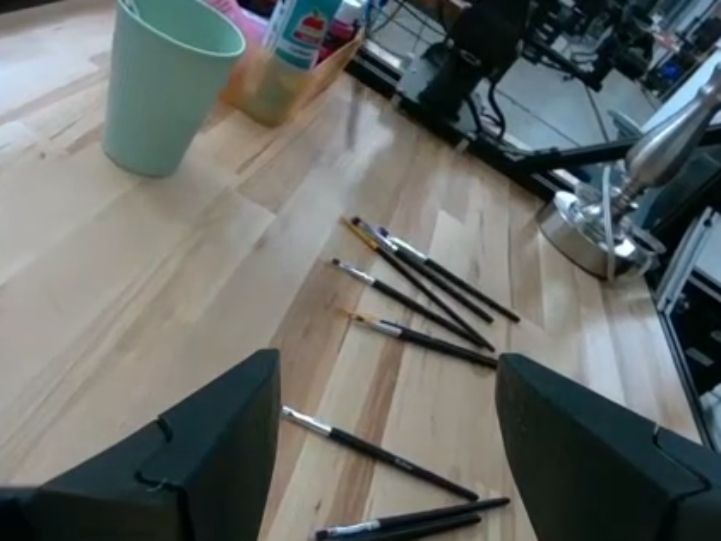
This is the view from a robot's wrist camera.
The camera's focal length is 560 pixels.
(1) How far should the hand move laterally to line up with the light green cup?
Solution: 10.5 centimetres to the left
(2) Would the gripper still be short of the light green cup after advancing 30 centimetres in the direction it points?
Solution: no
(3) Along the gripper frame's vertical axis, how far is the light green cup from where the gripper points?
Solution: 8.0 centimetres up
